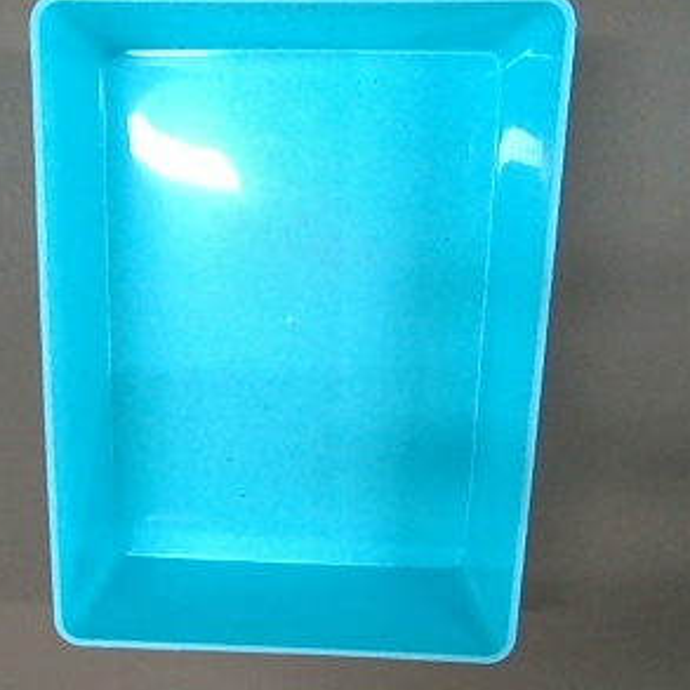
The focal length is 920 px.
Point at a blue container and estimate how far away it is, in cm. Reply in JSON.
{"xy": [300, 189], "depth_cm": 51.4}
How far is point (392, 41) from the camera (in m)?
0.47
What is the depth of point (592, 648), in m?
0.58
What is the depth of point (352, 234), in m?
0.52
